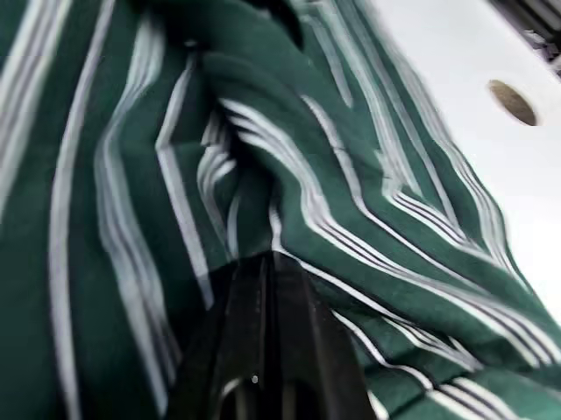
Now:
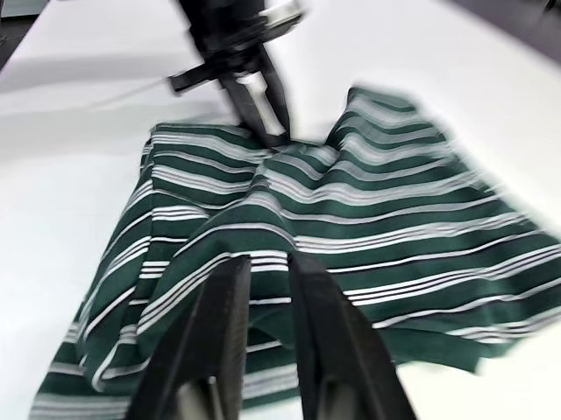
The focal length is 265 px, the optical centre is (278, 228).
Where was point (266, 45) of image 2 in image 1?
out of view
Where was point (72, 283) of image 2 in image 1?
out of view
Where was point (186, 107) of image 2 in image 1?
out of view
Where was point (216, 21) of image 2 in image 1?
out of view
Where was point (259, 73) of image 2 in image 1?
out of view
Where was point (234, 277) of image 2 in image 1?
on the gripper
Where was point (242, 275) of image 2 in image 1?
on the gripper
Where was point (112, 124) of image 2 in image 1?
out of view
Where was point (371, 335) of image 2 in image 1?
on the gripper
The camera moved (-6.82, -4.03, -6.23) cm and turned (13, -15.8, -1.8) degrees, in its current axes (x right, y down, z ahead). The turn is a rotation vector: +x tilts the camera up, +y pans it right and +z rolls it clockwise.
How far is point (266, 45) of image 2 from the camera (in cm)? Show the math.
Same point in image 1: out of view, so can't triangulate
Estimated depth ≈ 20.2 cm
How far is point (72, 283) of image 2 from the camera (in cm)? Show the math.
Same point in image 1: out of view, so can't triangulate
Estimated depth ≈ 16.9 cm
